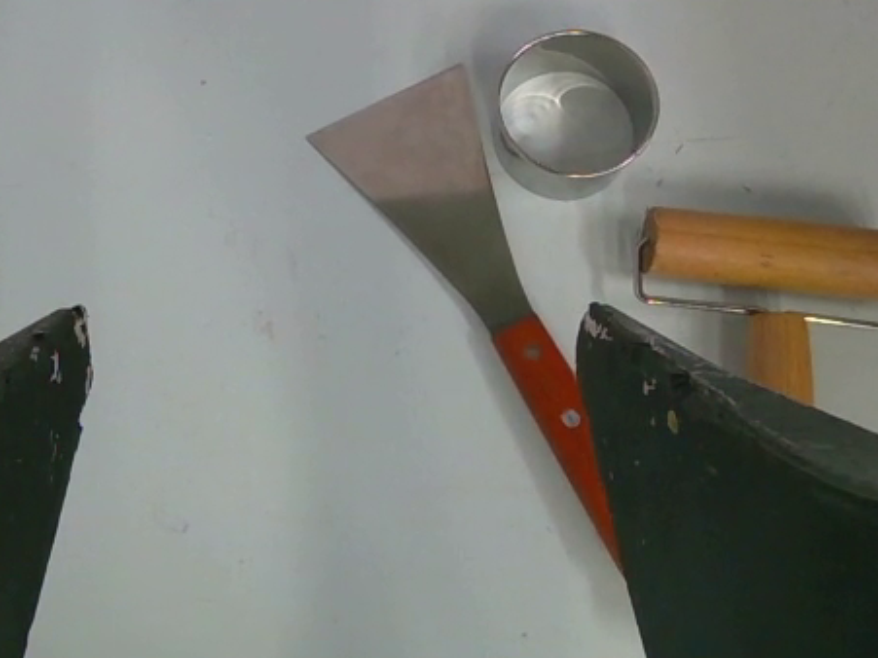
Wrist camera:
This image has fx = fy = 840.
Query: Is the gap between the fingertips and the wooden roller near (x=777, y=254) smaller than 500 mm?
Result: Yes
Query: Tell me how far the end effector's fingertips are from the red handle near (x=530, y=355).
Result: About 224 mm
